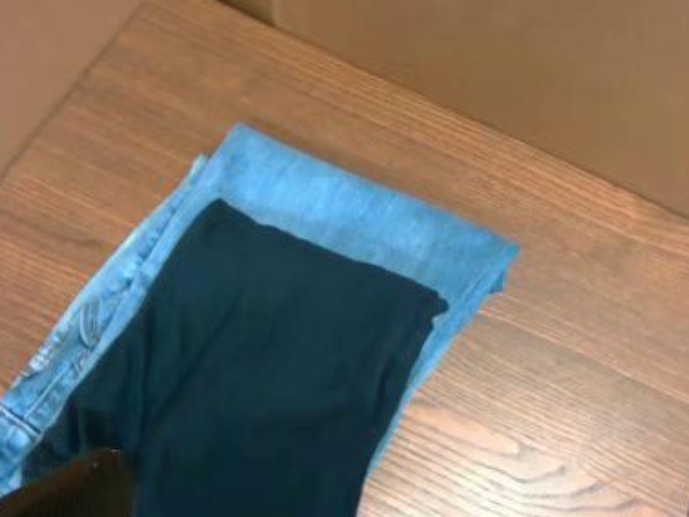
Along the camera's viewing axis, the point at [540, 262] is 19.8 inches out.
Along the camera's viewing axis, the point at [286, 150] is 19.0 inches out.
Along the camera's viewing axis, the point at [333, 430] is 13.5 inches out.
